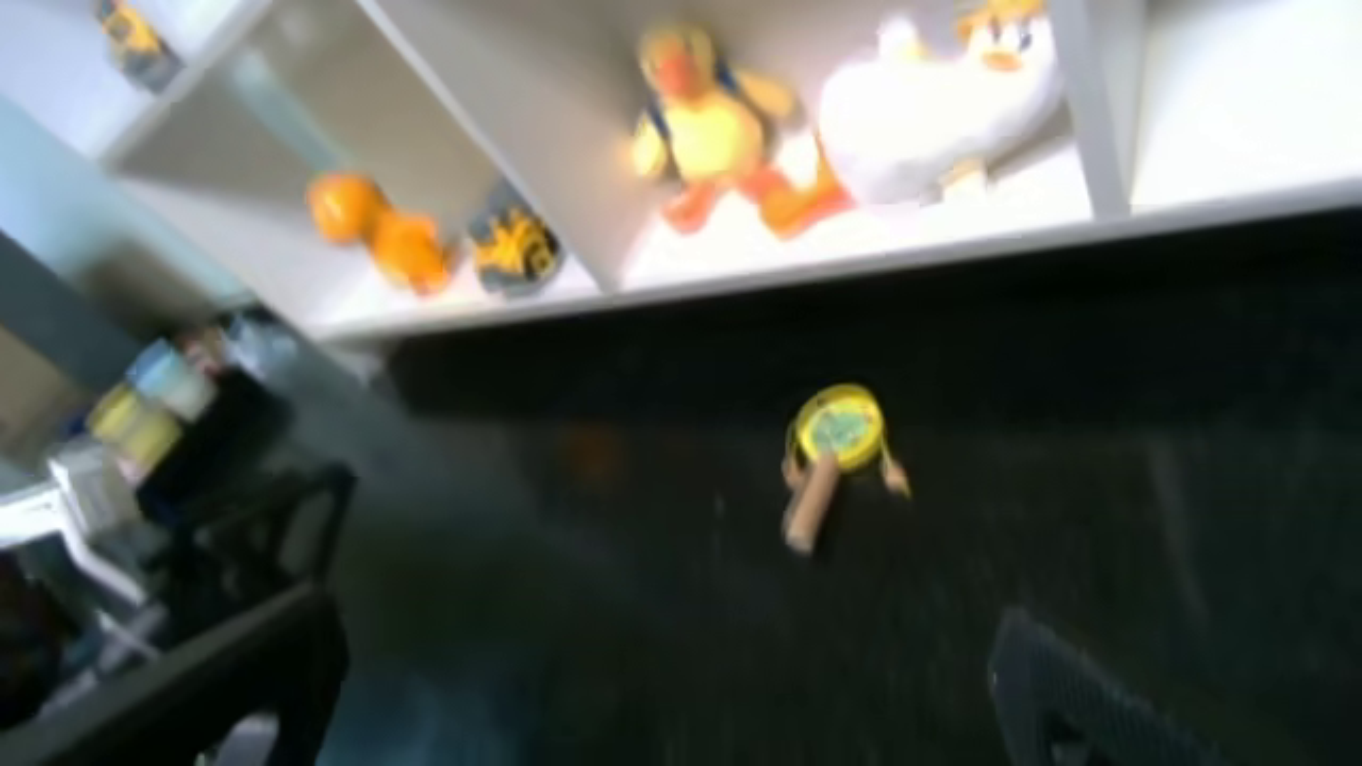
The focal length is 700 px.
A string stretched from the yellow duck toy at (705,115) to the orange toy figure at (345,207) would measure 355 mm.
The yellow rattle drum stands 19 mm high.
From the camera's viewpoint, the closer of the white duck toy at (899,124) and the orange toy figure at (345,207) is the white duck toy.
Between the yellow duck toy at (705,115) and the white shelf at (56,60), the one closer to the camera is the yellow duck toy.
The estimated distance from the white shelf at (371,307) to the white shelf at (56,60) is 368 mm.
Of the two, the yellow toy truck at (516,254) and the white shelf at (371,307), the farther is the white shelf.
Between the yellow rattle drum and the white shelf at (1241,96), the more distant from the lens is the yellow rattle drum.
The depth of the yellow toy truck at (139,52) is 588 mm.
